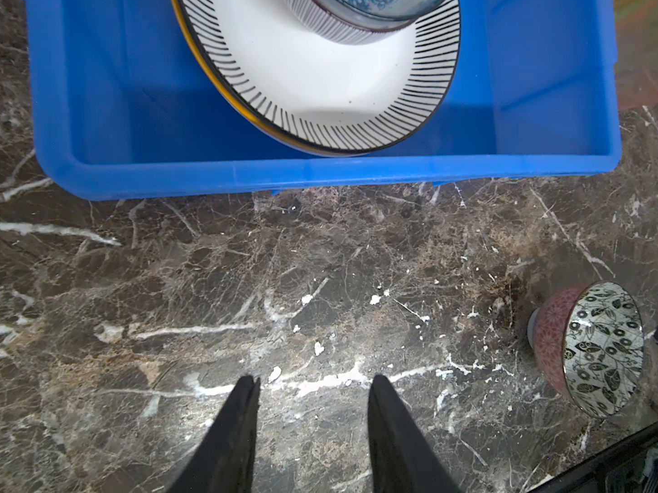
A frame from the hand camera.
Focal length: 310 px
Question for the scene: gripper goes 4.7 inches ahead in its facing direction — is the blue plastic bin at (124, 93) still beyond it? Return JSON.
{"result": true}
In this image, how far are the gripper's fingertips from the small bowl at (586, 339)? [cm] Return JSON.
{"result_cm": 38.5}
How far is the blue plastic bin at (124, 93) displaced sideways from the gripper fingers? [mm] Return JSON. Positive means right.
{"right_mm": -120}
